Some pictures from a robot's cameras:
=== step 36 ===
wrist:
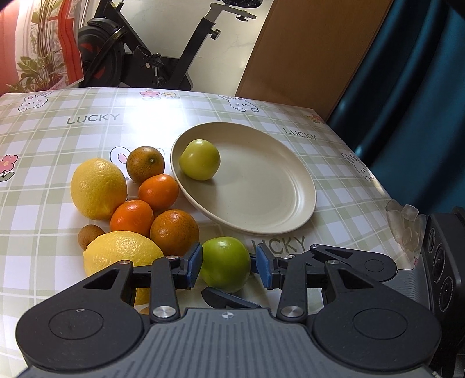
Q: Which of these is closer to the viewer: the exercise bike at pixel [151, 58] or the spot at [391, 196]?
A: The spot at [391, 196], by the look of it.
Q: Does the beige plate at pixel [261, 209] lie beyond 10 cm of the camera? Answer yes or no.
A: Yes
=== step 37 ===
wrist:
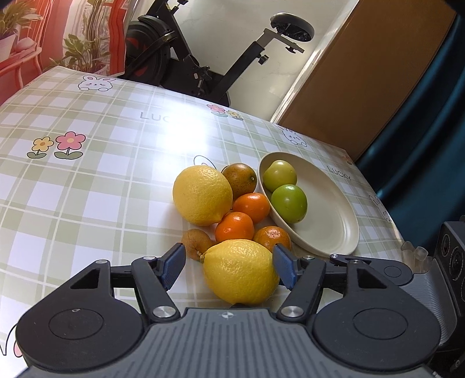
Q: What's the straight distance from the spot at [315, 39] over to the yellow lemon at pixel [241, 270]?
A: I'd say 126.5 cm.
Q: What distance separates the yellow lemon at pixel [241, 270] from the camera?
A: Close to 13.8 cm.
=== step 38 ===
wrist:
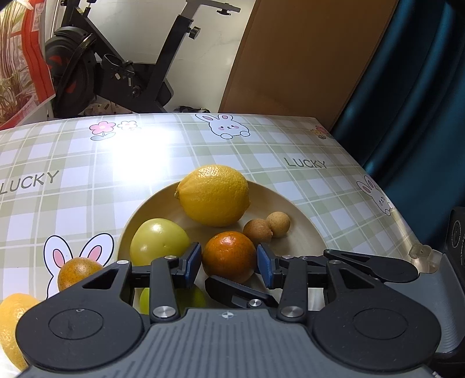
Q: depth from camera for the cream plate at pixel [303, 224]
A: It's 21.8 cm away.
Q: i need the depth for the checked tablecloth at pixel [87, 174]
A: It's roughly 20.7 cm from the lens.
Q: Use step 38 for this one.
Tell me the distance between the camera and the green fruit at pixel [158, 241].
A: The green fruit at pixel [158, 241] sits about 13.8 cm away.
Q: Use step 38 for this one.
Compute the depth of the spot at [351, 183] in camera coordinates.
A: Estimated at 34.1 cm.
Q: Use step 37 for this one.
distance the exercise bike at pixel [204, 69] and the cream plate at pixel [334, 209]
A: I'd say 73.8 cm.
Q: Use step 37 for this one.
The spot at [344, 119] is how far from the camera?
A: Estimated at 60.7 cm.
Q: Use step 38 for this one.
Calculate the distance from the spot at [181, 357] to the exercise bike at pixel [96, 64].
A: Just about 108.4 cm.
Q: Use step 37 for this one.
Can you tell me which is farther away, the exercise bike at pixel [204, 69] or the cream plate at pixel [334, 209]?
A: I think the exercise bike.
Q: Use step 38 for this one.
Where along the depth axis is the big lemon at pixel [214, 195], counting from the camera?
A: Approximately 17.3 cm.
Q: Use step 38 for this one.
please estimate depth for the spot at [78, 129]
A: 25.1 cm.
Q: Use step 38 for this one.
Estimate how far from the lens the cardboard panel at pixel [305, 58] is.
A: Roughly 41.0 cm.
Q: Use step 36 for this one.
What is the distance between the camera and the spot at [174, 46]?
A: Looks like 102.1 cm.
